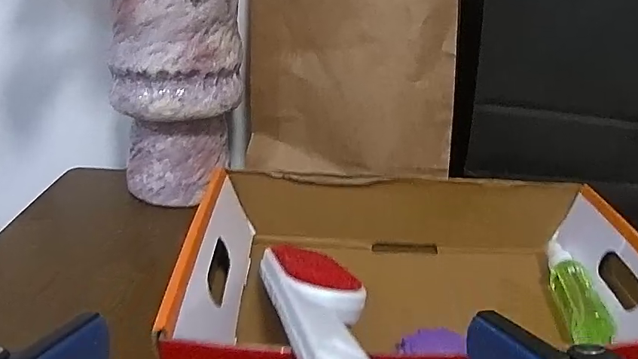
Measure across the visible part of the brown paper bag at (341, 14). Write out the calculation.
Actual size ≈ 21.0 cm
Endpoints: (249, 12), (457, 18)
Size in the image = sqrt((457 - 249)^2 + (18 - 12)^2) = 208 px
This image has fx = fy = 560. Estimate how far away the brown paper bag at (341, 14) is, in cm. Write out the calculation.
Depth = focal length * actual size / size in the image = 560 * 21.0 / 208 = 56.5 cm
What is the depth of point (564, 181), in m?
0.508
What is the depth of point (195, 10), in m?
0.485
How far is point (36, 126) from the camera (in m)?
0.675
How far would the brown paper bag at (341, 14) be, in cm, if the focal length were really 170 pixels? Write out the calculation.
Depth = focal length * actual size / size in the image = 170 * 21.0 / 208 = 17.2 cm
